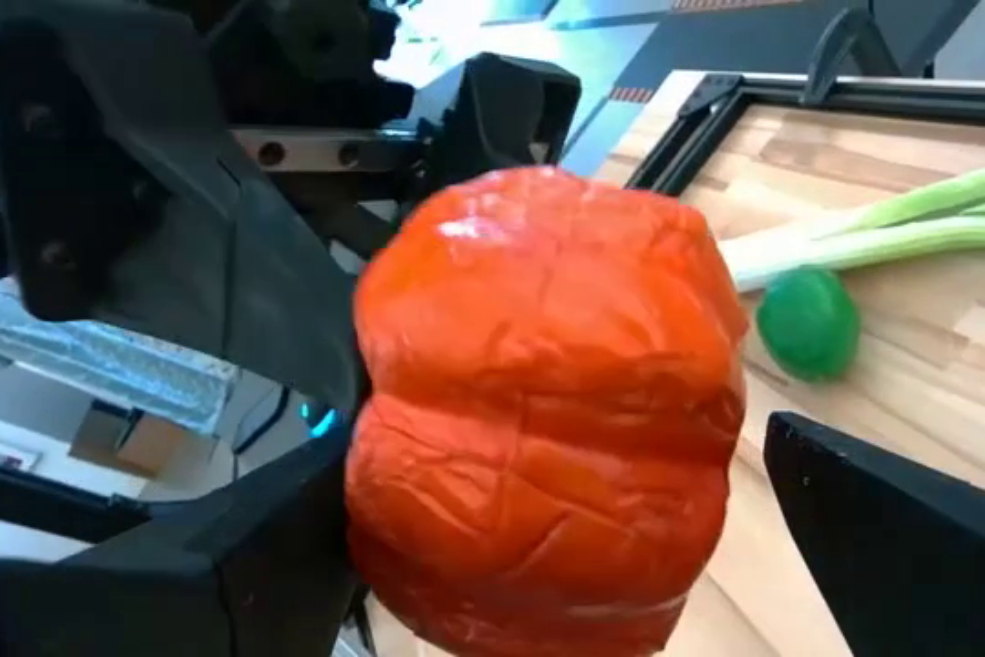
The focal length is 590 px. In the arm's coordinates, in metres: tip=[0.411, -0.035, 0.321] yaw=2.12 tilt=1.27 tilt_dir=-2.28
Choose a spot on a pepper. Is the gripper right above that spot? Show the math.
Pepper: at (542, 395)
Spot straight below the gripper: (584, 434)
Offset right in the picture ≈ 0.020 m (measured in the arm's xy plane; from this camera angle, the point appears left of the landing spot)
Offset up in the picture ≈ -0.021 m (measured in the arm's xy plane; from this camera angle, the point appears above the landing spot)
Picture right, in the arm's axes = (cos(yaw), sin(yaw)) = (cos(2.12), sin(2.12)) = (-0.522, 0.853)
Picture up, in the arm's axes = (-sin(yaw), cos(yaw)) = (-0.853, -0.522)
Move = offset right × picture right + offset up × picture up = 0.020 × (-0.522, 0.853) + (-0.021) × (-0.853, -0.522) = (0.007, 0.028) m
Goal = tip + move = (0.411, -0.035) + (0.007, 0.028) = (0.418, -0.007) m
Length of the move = √(0.007² + 0.028²) = 0.029 m
Lined up (within 0.02 m)? 0.029 ≥ 0.02, so no
